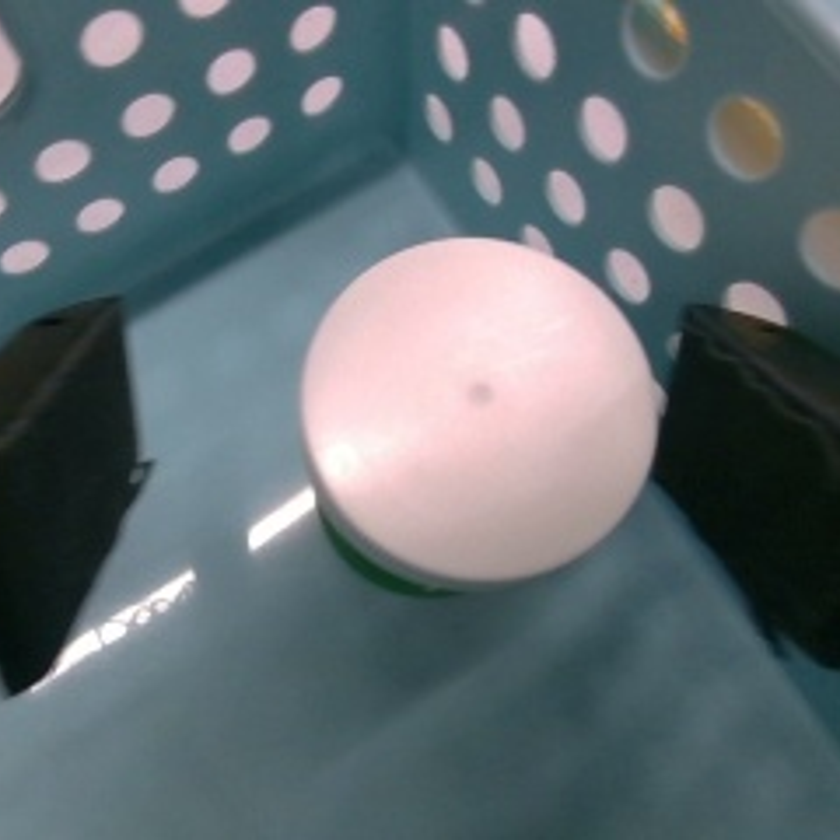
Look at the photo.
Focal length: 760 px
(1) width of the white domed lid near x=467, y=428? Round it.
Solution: About 0.04 metres
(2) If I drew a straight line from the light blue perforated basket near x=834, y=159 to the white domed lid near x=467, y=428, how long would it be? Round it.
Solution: About 0.04 metres
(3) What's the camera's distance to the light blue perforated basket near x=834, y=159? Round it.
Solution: About 0.07 metres
